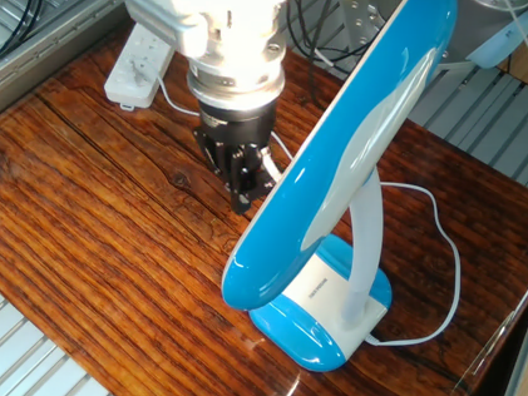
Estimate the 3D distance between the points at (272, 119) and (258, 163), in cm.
4.5
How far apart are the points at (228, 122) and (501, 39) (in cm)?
52.0
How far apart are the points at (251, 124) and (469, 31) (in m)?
0.499
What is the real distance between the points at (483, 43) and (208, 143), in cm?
48.7
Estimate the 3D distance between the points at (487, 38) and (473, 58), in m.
0.044
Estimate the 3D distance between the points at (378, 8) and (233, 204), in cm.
54.6
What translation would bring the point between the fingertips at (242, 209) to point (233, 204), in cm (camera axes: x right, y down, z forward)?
-0.8, -0.6, -1.5
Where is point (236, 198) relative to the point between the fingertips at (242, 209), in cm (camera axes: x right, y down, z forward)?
-0.5, -1.3, -2.7
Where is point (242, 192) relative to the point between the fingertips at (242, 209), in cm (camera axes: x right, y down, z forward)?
0.4, -1.9, -4.4
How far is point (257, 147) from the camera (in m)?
0.550
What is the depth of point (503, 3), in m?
0.824
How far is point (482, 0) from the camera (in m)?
0.830
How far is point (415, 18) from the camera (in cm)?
94.4
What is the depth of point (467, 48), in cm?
89.6
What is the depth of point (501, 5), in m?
0.825
